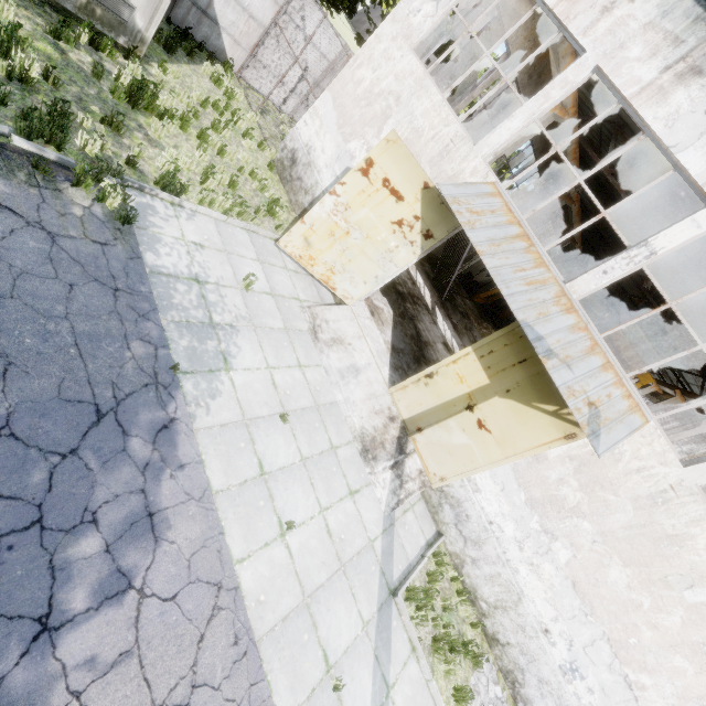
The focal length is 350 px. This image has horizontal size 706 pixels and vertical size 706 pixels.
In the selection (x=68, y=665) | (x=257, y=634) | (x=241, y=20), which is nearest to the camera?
(x=68, y=665)

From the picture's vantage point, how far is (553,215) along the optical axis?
2733cm

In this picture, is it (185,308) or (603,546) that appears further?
(603,546)

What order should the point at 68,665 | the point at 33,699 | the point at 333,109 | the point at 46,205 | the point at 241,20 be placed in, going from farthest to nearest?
the point at 241,20 > the point at 333,109 > the point at 46,205 > the point at 68,665 > the point at 33,699

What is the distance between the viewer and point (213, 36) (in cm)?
1253

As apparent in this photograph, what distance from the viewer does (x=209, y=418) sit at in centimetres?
576

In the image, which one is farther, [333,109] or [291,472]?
[333,109]

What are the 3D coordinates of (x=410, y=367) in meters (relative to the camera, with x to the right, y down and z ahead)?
(1.97, 0.51, 12.02)

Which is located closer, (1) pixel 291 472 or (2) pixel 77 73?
(1) pixel 291 472

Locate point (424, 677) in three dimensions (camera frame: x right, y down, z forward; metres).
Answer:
(1.32, 6.03, 6.55)

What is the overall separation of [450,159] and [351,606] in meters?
10.1

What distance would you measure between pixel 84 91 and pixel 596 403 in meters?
11.8

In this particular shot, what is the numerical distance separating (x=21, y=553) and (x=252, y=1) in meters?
16.4

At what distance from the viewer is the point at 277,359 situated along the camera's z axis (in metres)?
7.72

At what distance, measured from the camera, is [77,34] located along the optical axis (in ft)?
24.4

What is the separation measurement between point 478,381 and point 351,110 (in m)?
8.82

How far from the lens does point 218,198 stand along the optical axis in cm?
860

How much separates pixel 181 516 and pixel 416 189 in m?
7.88

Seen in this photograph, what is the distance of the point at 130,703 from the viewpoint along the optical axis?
356 cm

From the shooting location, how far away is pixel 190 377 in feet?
19.2

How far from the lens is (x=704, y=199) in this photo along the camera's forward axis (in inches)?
258

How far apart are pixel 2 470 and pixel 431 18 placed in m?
12.8

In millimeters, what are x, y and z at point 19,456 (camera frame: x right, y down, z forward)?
(-3604, 1114, 3812)
